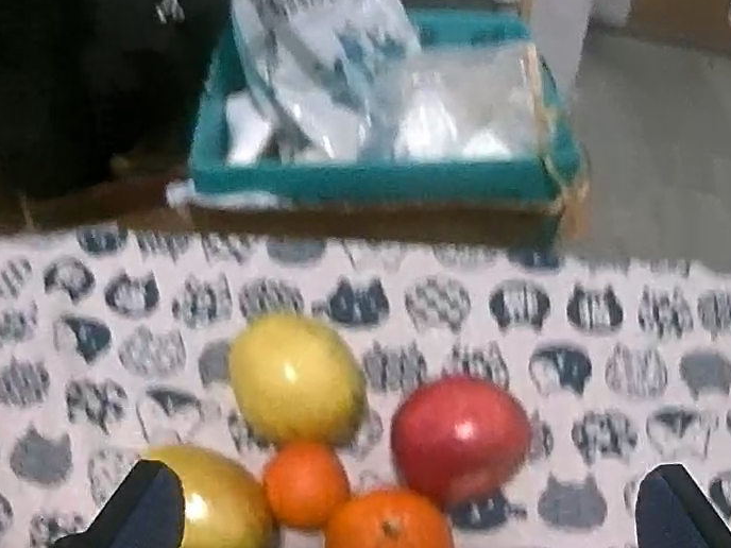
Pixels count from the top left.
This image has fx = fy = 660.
The red apple at column 460, row 435 measures 7 cm across.
In camera coordinates, the red apple at column 460, row 435 has a depth of 31 cm.
